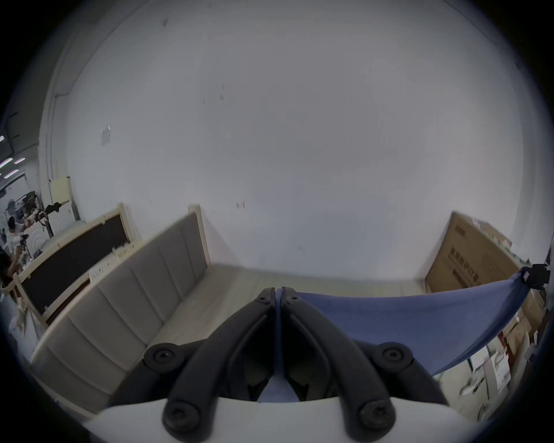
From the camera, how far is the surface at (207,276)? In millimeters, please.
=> 886
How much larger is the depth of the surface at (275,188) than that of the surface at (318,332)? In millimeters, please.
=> 710
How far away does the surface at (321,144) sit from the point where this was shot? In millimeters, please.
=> 649
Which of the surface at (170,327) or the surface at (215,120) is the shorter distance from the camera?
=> surface at (170,327)
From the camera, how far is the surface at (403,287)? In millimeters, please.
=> 771
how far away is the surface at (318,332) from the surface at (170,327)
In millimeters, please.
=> 811
